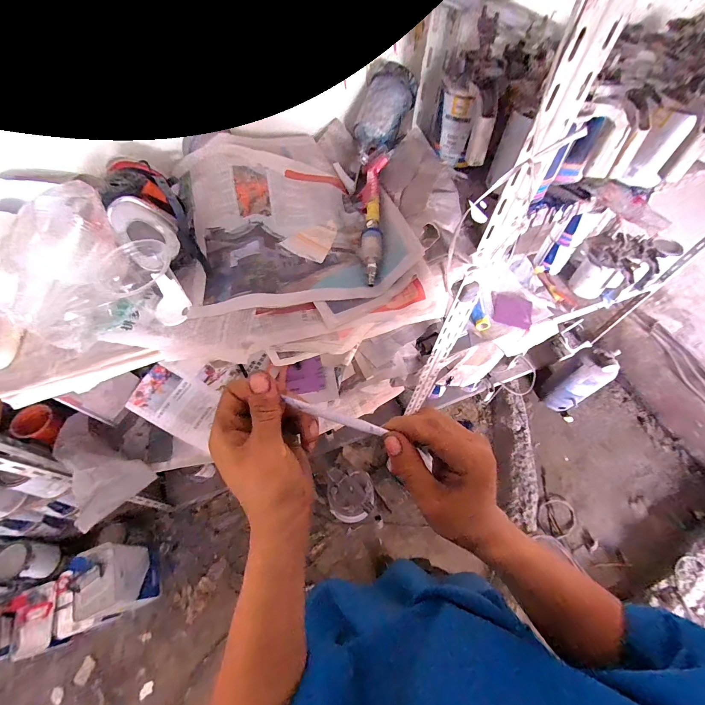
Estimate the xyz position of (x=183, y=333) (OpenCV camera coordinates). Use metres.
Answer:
(-0.242, -0.027, 0.461)

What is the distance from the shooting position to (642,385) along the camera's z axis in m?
1.51

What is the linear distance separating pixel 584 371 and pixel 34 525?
2072 mm

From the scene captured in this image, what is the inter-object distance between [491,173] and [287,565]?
0.69 meters

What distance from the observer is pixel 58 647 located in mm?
1076

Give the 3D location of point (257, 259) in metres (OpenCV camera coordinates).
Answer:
(-0.142, -0.139, 0.483)

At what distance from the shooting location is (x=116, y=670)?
1.11m

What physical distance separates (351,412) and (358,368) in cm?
17.1

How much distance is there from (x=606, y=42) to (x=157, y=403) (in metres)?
1.01

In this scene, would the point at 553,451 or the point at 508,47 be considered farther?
the point at 553,451

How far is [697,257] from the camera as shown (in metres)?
1.17

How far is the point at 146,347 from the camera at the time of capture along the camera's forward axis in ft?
1.54

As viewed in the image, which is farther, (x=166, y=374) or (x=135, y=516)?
(x=135, y=516)

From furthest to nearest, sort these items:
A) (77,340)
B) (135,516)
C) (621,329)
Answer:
(621,329), (135,516), (77,340)

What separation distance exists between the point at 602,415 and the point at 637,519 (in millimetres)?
472

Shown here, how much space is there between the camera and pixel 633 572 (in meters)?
1.21

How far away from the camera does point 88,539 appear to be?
117.7cm

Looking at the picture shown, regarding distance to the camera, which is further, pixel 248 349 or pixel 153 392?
pixel 153 392

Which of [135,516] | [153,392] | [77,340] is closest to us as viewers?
[77,340]

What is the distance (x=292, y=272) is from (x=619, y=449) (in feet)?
5.86

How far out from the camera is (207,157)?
563mm

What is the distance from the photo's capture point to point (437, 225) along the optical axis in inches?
21.83

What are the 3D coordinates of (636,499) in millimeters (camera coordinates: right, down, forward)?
(1198, 620, 1358)
